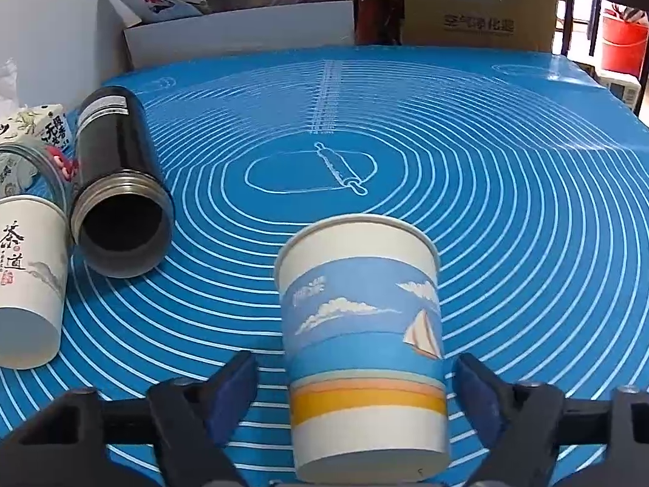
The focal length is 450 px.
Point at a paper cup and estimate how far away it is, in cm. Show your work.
Location: (356, 279)
Edge pixels: (285, 354), (440, 344)
Span in pixels = sqrt((440 - 285)**2 + (354 - 344)**2) = 155 px
Real span ~ 4.9 cm
Distance from the camera = focal length * real span / span in pixels = 450 * 4.9 / 155 = 14.2 cm
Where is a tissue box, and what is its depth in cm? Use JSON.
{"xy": [46, 123], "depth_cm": 34.9}
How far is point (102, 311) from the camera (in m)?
0.223
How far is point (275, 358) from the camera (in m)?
0.200
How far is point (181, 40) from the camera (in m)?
0.575
